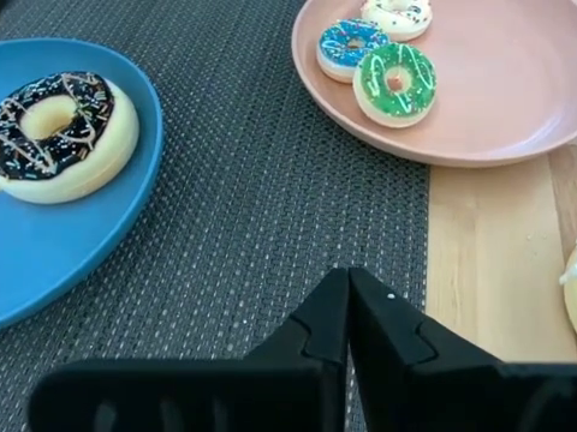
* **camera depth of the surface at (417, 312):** 75 millimetres.
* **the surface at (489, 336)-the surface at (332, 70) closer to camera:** The surface at (489, 336).
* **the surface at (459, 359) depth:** 57 millimetres.
